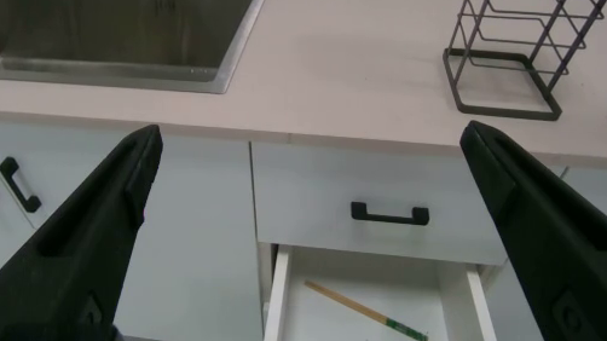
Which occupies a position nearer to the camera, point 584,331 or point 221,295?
point 584,331

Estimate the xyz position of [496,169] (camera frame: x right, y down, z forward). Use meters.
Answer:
(0.054, 0.000, 0.113)

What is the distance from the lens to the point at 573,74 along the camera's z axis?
0.572 metres

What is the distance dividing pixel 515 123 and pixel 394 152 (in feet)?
0.505

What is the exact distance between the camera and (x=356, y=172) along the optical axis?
495 mm

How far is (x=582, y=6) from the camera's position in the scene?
78.7cm

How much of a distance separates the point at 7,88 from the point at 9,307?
0.557 metres

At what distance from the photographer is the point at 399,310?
72.7 cm

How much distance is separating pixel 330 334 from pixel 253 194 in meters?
0.317

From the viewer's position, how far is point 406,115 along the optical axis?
47.7cm

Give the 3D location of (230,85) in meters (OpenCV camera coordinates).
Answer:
(-0.096, -0.111, 0.514)

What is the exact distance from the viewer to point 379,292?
749 millimetres

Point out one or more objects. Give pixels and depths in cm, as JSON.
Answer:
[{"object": "single wooden chopstick", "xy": [366, 310], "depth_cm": 72.2}]

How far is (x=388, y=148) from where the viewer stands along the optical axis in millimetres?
445

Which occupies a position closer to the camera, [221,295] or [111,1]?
[221,295]

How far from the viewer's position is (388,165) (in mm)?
484

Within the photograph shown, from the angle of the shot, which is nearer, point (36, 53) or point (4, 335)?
point (4, 335)

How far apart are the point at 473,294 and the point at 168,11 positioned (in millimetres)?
777
